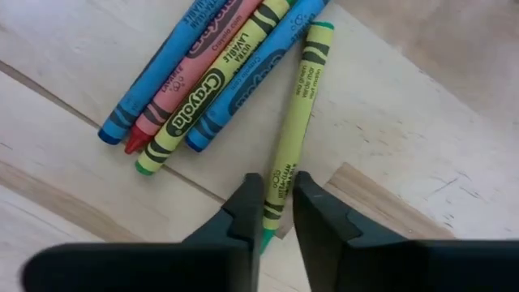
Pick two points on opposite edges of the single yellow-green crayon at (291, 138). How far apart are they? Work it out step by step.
True span ~ 9.4 cm
Edges: (261, 253), (323, 21)
Apparent span = sqrt((323 - 261)**2 + (253 - 21)**2) = 240 px
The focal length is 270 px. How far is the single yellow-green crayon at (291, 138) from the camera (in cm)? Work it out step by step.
Distance = focal length * true span / apparent span = 270 * 9.4 / 240 = 10.6 cm
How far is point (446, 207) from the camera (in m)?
0.115
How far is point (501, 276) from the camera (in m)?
0.037
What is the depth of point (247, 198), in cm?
8.2
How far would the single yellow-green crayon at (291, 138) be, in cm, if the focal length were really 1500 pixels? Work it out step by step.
Distance = focal length * true span / apparent span = 1500 * 9.4 / 240 = 58.8 cm
